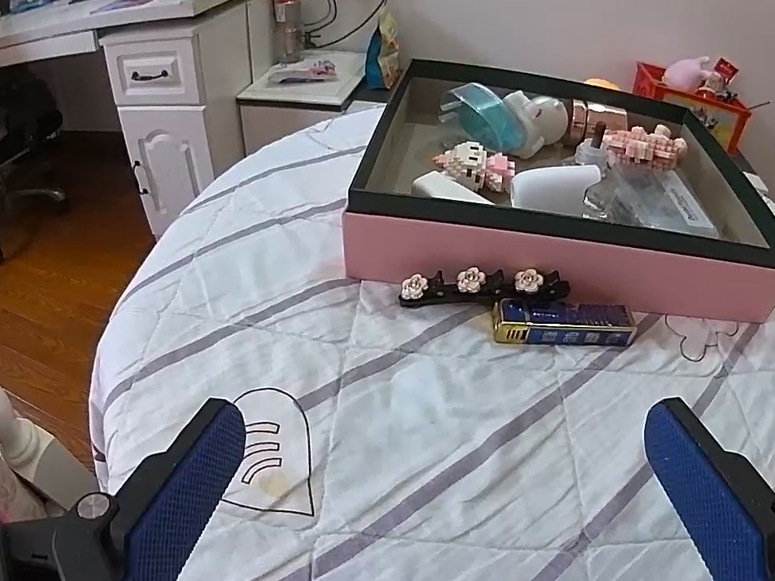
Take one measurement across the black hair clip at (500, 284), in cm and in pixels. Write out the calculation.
Real size ≈ 9.2 cm
Opposite edges: (400, 288), (567, 283)
Size in the image = sqrt((567 - 400)^2 + (288 - 283)^2) = 167 px
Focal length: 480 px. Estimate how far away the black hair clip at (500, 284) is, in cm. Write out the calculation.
Depth = focal length * real size / size in the image = 480 * 9.2 / 167 = 26.4 cm
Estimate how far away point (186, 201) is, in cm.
118.1
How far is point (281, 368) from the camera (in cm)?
22.0
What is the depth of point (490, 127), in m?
0.358
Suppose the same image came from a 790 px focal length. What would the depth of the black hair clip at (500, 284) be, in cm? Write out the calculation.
Depth = focal length * real size / size in the image = 790 * 9.2 / 167 = 43.5 cm
